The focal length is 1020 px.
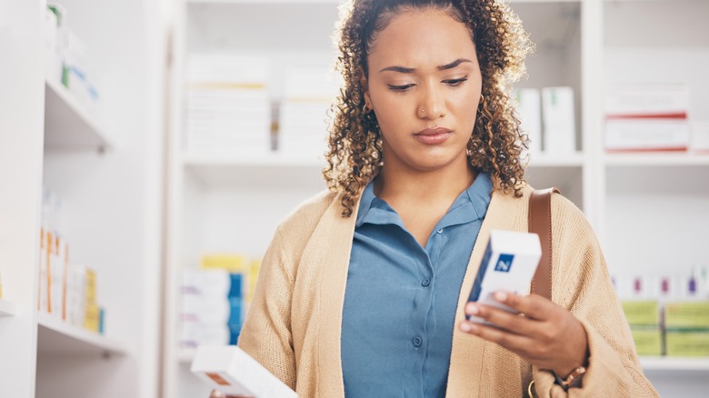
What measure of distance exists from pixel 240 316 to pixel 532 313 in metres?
1.72

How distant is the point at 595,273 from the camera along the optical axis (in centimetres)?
144

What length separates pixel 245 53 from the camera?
3299mm

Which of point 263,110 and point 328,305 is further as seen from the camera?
point 263,110

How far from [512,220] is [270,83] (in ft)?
6.24

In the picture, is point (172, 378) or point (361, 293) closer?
point (361, 293)

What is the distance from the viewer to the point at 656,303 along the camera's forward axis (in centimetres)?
279

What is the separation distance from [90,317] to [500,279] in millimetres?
1528

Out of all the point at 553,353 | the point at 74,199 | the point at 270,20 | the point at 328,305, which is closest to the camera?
the point at 553,353

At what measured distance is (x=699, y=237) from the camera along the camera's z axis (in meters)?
3.17

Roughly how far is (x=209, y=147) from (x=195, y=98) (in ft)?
0.48

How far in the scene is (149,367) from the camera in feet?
8.84

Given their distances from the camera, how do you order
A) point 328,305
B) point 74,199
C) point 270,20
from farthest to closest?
point 270,20
point 74,199
point 328,305

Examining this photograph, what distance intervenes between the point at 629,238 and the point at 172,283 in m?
1.42

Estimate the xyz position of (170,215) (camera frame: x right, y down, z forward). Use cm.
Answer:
(-52, 5, 288)

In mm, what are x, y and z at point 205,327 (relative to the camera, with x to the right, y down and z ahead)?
(-415, 359, 2840)

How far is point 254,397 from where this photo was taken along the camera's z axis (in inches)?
49.0

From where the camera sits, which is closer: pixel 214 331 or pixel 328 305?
pixel 328 305

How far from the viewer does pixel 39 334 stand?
7.23 ft

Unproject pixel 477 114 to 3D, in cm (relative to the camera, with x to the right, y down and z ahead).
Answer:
(20, -14, 163)

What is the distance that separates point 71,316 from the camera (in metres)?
2.30

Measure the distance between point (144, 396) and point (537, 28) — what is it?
157 cm

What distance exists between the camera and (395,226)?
156cm
